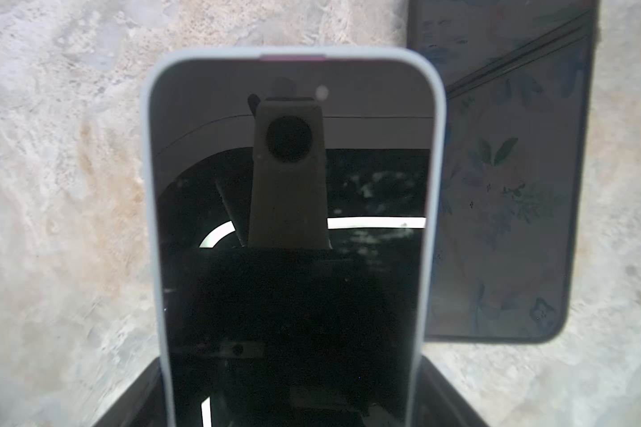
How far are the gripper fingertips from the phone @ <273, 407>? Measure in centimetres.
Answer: 0.9 centimetres
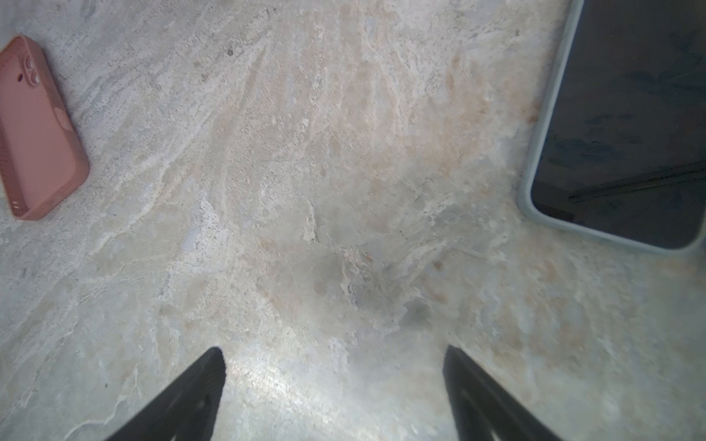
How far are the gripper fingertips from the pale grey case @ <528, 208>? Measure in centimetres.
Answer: 12.1 centimetres
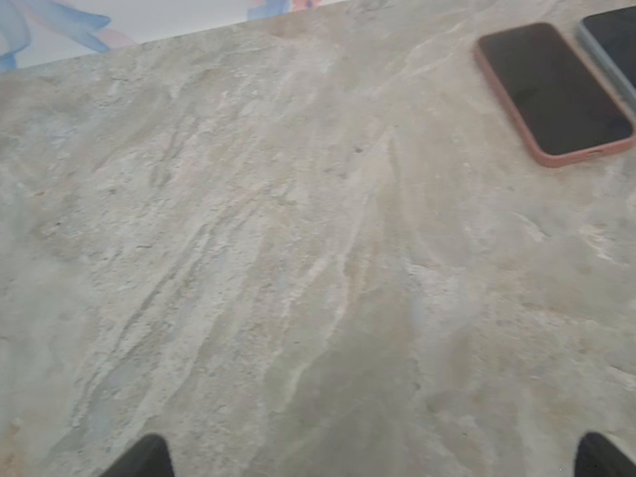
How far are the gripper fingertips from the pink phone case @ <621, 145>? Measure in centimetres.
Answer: 29.2 centimetres
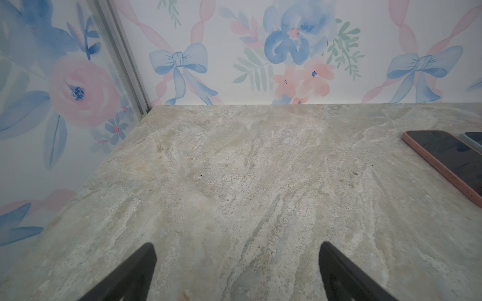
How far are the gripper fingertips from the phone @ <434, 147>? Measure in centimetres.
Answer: 37.4 centimetres
